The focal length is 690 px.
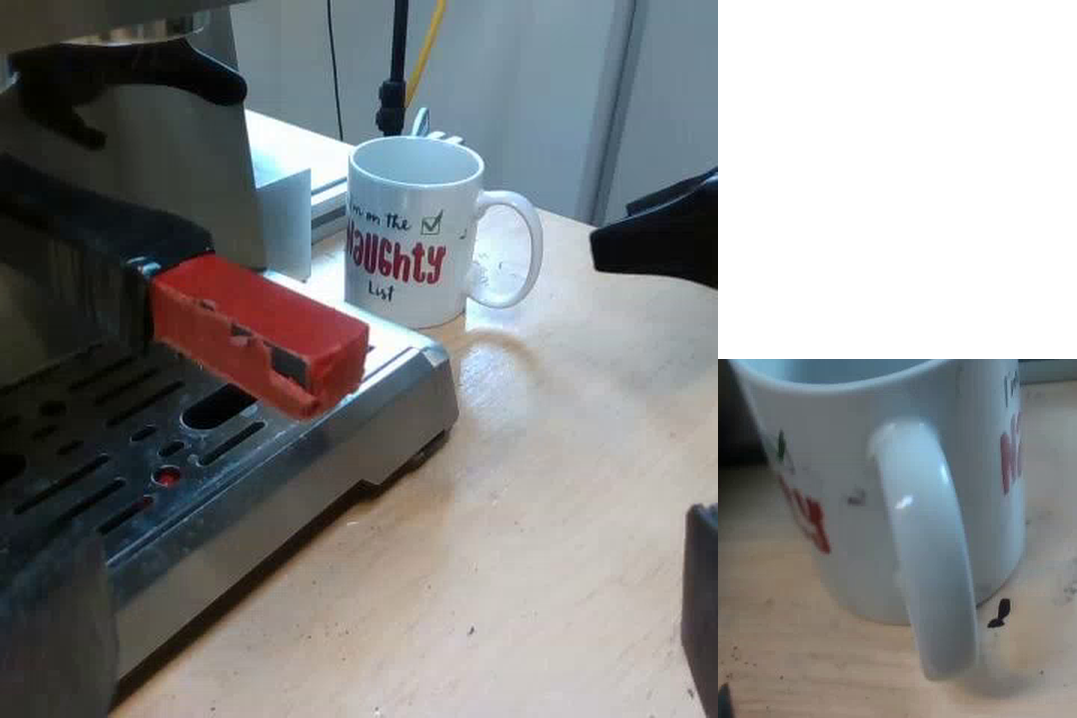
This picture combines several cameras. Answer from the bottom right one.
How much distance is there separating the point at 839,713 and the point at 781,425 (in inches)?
3.59

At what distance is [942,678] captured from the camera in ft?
0.62

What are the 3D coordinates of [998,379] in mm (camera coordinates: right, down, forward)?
(27, -43, 189)

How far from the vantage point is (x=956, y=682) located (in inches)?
8.51

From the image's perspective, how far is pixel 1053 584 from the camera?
237mm

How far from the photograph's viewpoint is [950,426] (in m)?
0.18

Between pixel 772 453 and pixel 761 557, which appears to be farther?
pixel 761 557

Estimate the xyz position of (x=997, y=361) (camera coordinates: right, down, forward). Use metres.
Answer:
(0.027, -0.047, 0.186)

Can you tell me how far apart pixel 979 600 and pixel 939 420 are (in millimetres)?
79

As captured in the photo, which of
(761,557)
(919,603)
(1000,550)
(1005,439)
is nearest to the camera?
(919,603)

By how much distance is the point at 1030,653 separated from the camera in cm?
21.9

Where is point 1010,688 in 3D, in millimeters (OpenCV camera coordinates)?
(35, 47, 211)

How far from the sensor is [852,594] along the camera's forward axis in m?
0.23

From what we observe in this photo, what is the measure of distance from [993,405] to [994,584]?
0.230 feet

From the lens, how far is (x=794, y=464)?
0.644 ft

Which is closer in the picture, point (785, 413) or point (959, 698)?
point (785, 413)

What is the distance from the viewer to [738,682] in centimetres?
23.2

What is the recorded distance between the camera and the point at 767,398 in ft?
0.60

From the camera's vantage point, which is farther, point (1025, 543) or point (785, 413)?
point (1025, 543)

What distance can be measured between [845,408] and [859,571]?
0.07m

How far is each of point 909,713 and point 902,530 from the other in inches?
2.90

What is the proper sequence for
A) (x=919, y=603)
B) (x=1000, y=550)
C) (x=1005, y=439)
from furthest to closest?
(x=1000, y=550) → (x=1005, y=439) → (x=919, y=603)

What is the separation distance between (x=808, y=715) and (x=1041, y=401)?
178mm
